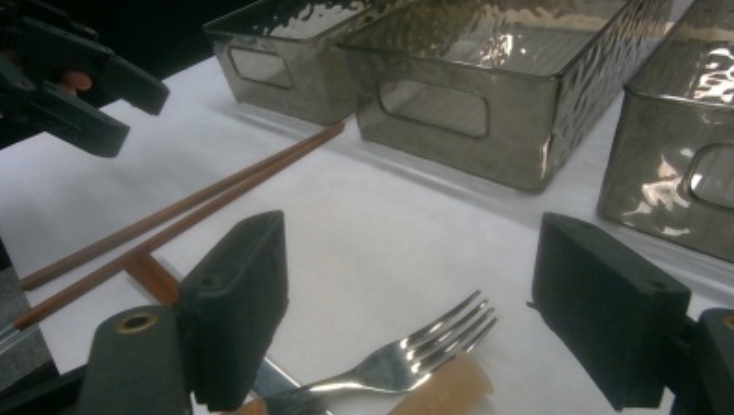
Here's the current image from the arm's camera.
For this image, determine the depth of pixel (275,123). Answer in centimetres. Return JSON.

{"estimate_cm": 37}

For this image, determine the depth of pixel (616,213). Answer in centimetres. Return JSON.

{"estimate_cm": 21}

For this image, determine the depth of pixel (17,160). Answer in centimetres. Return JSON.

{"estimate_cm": 41}

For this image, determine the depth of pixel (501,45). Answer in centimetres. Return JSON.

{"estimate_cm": 41}

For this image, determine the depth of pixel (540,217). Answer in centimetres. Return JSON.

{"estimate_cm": 23}

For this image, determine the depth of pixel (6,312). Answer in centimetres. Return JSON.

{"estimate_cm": 118}

